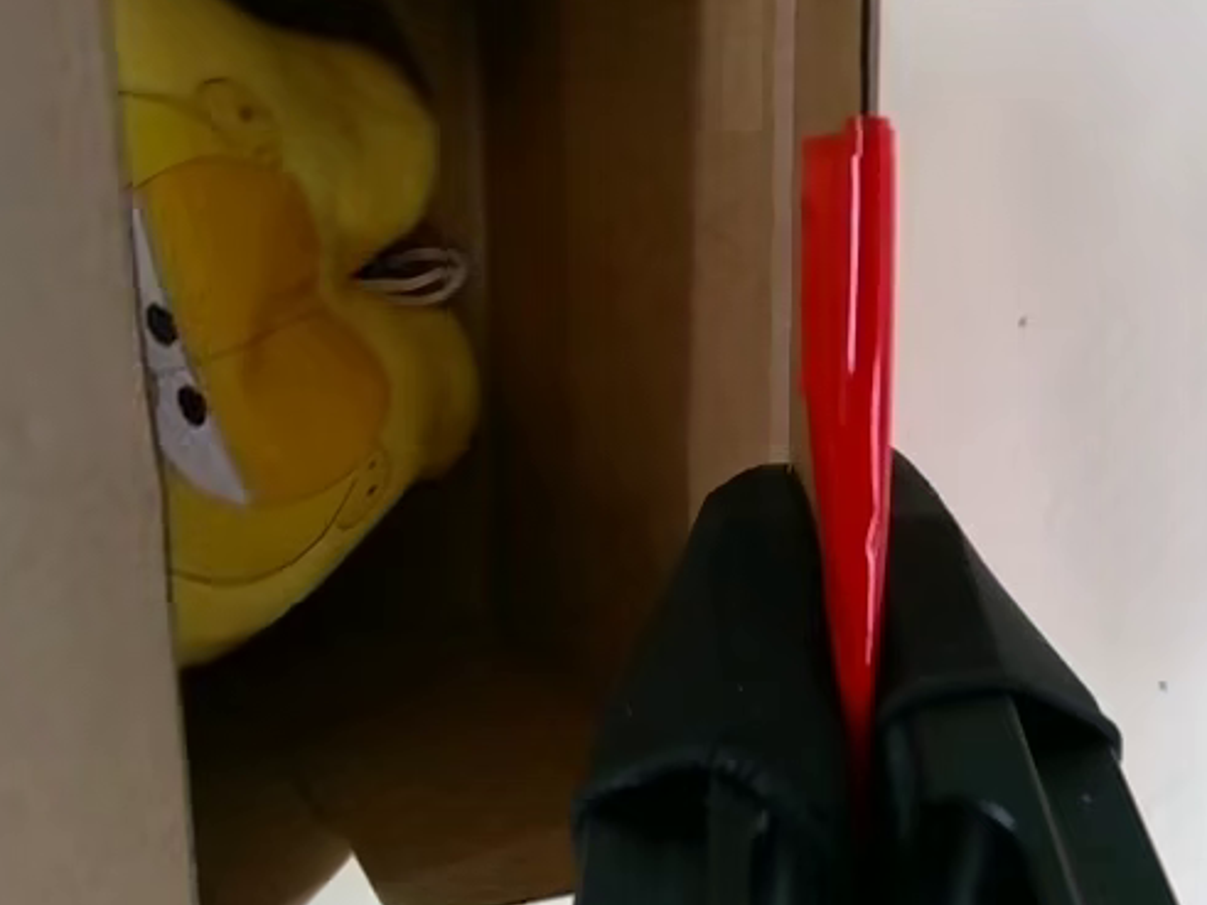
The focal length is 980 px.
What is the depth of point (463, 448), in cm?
18.0
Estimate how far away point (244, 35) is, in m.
0.120
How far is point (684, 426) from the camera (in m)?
0.140
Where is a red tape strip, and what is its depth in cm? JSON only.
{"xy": [846, 355], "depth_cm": 6.6}
